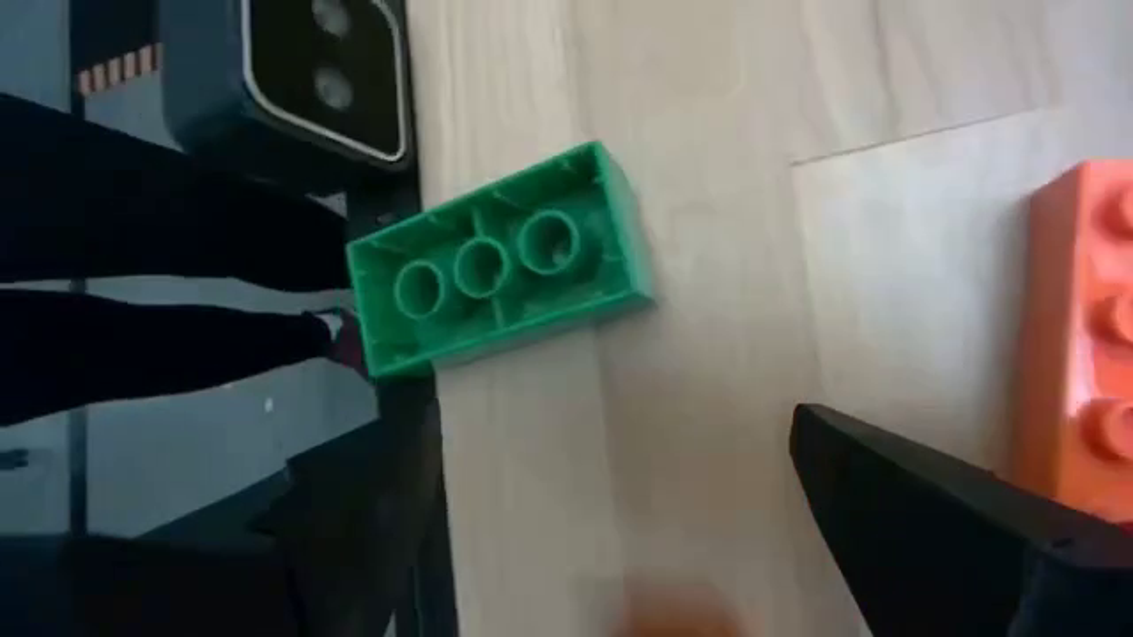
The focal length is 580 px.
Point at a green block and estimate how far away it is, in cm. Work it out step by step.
Location: (517, 264)
Opposite edges: (473, 191), (518, 340)
Size in the image = √((518 − 473)² + (340 − 191)²) = 156 px
True size ≈ 3.3 cm
Distance = focal length × true size ÷ size in the image = 580 × 3.3 ÷ 156 = 12.3 cm
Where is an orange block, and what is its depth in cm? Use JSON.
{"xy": [1071, 427], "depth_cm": 8.5}
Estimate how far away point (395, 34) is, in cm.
14.7
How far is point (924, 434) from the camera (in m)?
0.11
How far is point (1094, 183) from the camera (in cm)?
8.5
